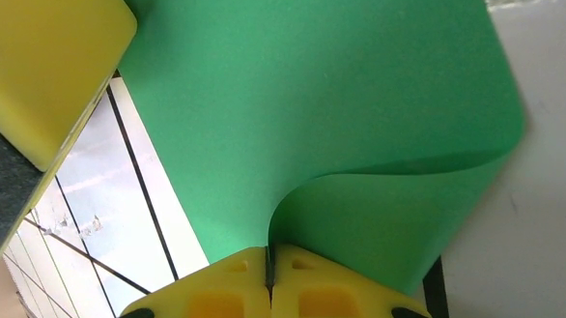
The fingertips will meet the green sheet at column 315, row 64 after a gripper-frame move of 0.007m to the right, 0.052m up and 0.002m back.
